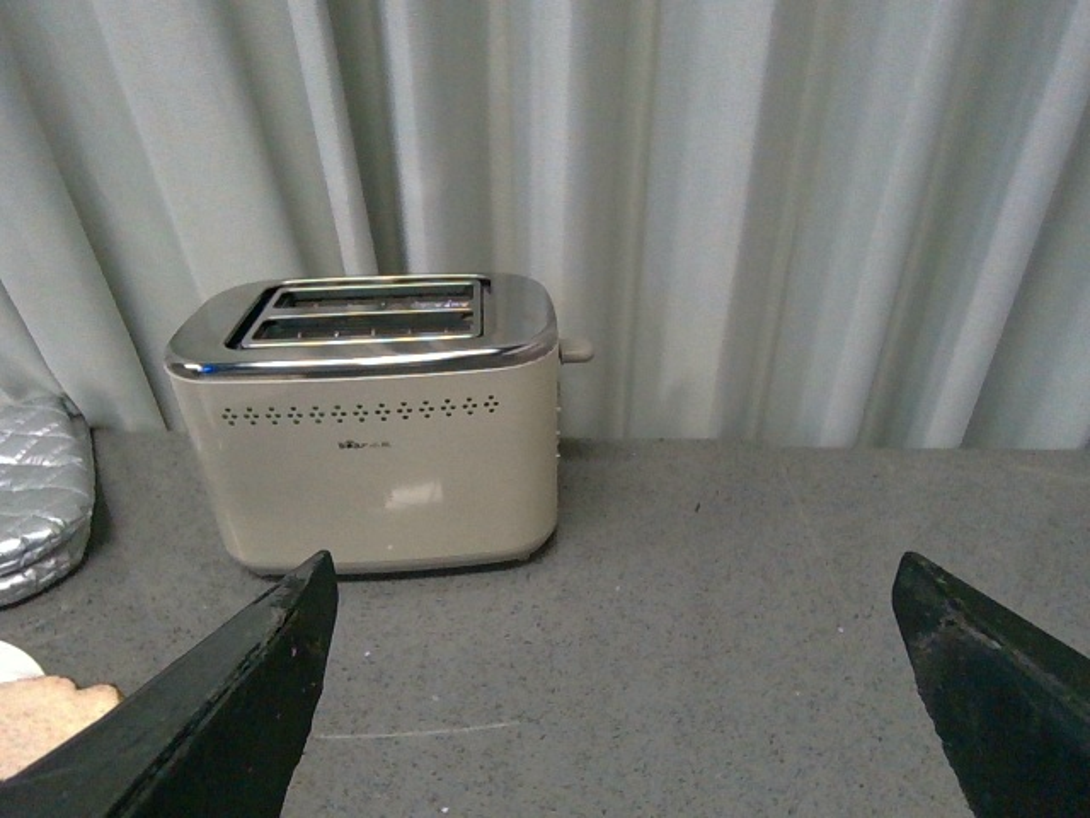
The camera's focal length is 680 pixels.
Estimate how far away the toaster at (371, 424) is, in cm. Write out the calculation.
Real size ≈ 23.7 cm
Endpoints: (190, 431), (558, 417)
Size in the image = sqrt((558 - 190)^2 + (431 - 417)^2) = 368 px
Distance from the camera = focal length * real size / size in the image = 680 * 23.7 / 368 = 43.8 cm
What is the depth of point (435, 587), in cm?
49.5
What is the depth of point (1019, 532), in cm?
54.1
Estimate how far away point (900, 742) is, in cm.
38.3
